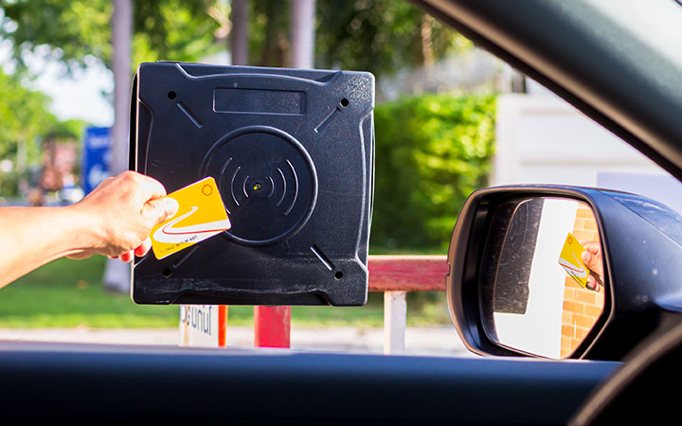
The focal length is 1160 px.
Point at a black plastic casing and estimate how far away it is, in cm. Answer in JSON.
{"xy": [270, 159], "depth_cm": 118.2}
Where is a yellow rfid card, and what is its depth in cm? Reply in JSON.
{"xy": [190, 219], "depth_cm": 117.2}
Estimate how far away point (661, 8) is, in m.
0.97
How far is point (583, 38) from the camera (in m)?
0.95
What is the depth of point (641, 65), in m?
0.95
